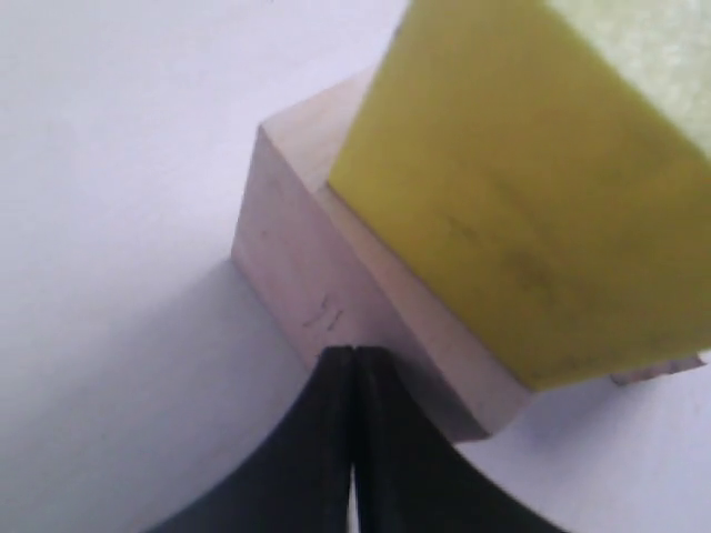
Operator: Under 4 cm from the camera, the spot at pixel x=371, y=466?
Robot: no
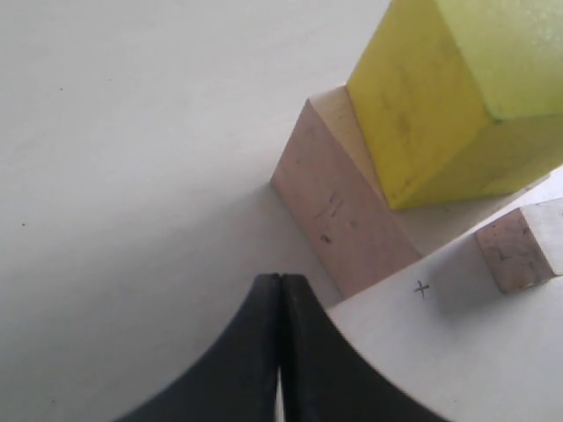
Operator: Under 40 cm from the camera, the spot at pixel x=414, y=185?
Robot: yes
